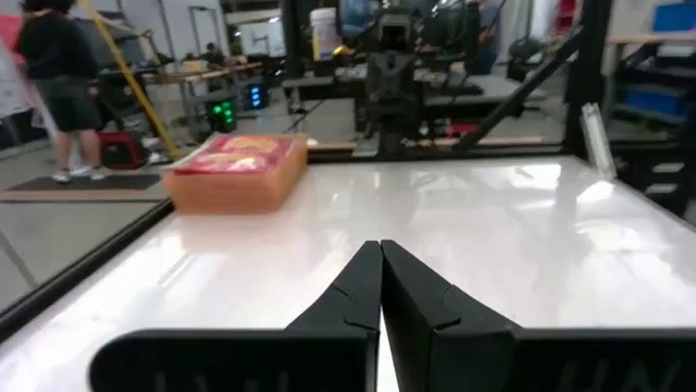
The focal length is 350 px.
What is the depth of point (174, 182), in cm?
54.0
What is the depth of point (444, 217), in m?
0.50
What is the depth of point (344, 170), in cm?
71.0
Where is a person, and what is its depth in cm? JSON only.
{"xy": [54, 75], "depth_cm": 319.7}
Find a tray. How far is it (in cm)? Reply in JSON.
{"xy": [235, 187], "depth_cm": 53.2}
